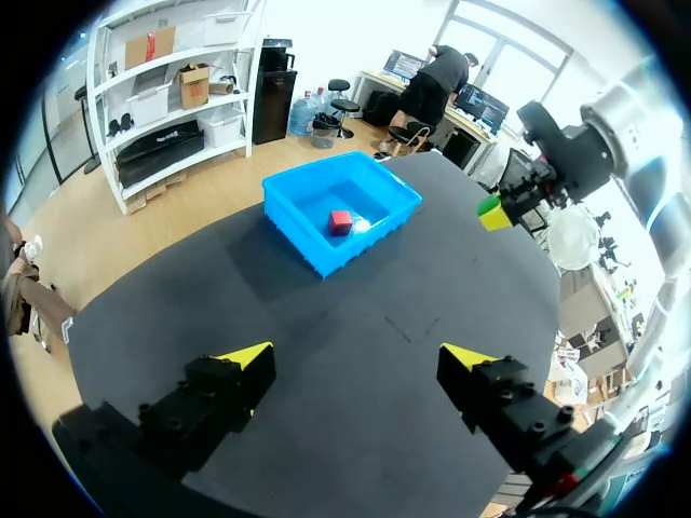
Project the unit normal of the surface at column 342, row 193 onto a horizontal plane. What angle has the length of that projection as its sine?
4°.
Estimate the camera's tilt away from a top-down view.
39°.
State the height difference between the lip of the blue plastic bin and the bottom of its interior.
0.067 meters.
